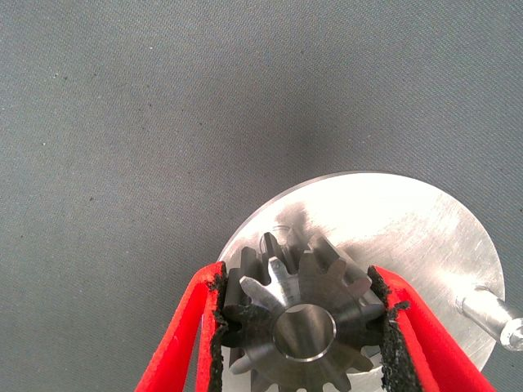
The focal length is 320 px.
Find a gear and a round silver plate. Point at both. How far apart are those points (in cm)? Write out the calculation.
Gear: pixel (300, 334), depth ≈ 7.9 cm
Round silver plate: pixel (398, 224), depth ≈ 13.2 cm
Offset in the image plane ≈ 5.2 cm
Depth offset = 13.2 - 7.9 = 5.3 cm
Distance = √(offset in the image plane² + depth offset²) = √(5.2² + 5.3²) = 7.4 cm
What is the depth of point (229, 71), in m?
0.117
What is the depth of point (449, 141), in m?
0.132
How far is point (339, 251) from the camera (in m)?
0.098
